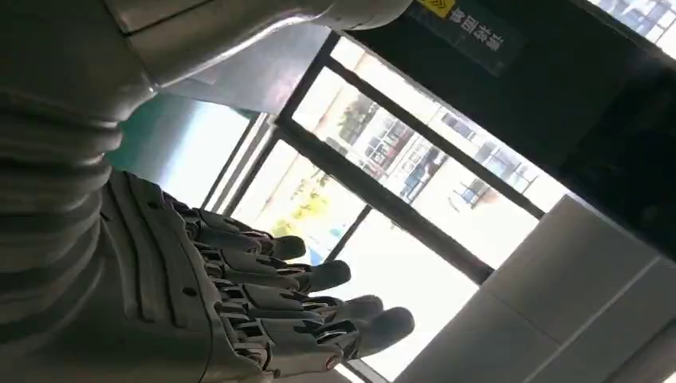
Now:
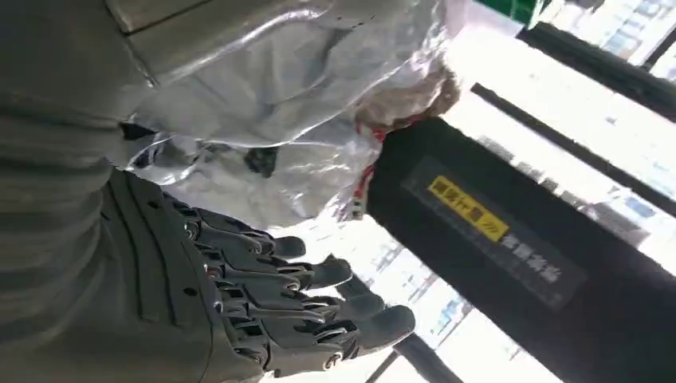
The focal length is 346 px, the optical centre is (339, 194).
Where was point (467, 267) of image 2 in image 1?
[416, 49]
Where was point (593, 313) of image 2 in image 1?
[530, 73]
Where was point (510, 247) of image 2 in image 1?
[458, 22]
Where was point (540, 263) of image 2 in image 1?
[486, 33]
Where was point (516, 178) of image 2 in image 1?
out of view
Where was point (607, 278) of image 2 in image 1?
[545, 37]
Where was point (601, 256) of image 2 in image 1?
[542, 17]
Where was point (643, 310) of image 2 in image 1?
[573, 63]
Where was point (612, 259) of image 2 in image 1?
[552, 18]
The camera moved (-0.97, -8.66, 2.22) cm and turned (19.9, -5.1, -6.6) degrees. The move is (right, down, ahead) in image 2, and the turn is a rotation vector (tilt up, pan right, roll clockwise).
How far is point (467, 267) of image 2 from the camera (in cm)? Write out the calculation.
In image 1: (416, 49)
Lens distortion: small
With the camera's turn undone = (416, 49) rotated by (-19.9, 5.1, 6.6) degrees = (451, 186)
Shift in y = 186 - 267 = -81 px
Pixels from centre = 186 - 194 = -8 px
Depth = (focal length · move down - pixels from centre · move ahead) / shift = (346 · (-8.66) - (-8) · 2.22) / (-81) = (-2996.36 - (-17.76)) / (-81) = -2978.6 / (-81) = 36.8 cm
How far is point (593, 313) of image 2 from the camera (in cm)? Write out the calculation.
In image 1: (530, 73)
Lens distortion: small
With the camera's turn undone = (530, 73) rotated by (-19.9, 5.1, 6.6) degrees = (568, 219)
Shift in y = 219 - 313 = -94 px
Pixels from centre = 219 - 194 = 25 px
Depth = (focal length · move down - pixels from centre · move ahead) / shift = (346 · (-8.66) - 25 · 2.22) / (-94) = (-2996.36 - 55.5) / (-94) = -3051.86 / (-94) = 32.5 cm
